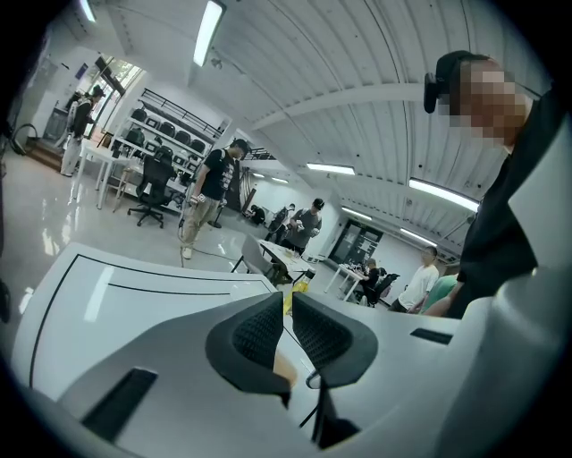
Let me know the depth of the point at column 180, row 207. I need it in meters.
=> 2.83 meters
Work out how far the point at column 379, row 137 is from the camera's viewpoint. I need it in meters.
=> 1.81 meters
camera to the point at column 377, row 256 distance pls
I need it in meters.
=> 4.98 meters
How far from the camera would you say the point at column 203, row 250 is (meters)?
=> 2.20 meters
